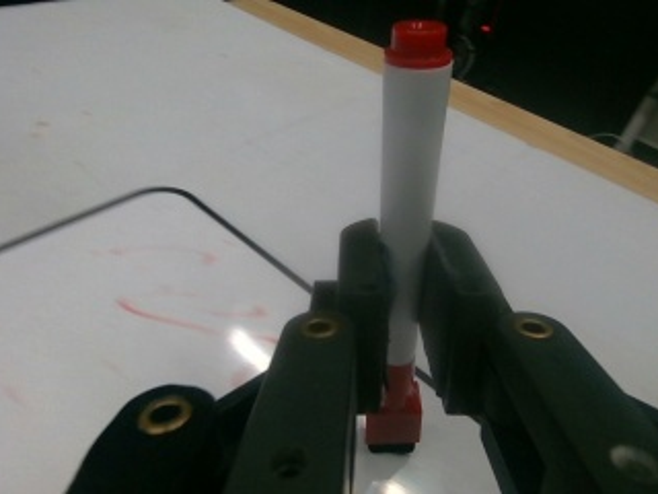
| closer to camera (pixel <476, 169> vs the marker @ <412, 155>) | the marker @ <412, 155> |
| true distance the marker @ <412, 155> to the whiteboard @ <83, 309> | 143 mm |
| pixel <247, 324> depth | 171 mm |
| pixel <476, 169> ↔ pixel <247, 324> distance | 178 mm |
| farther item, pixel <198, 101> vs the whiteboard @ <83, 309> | pixel <198, 101> |
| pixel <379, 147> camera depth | 282 mm |
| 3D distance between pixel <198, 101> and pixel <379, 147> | 122 mm |
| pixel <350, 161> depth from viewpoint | 266 mm |
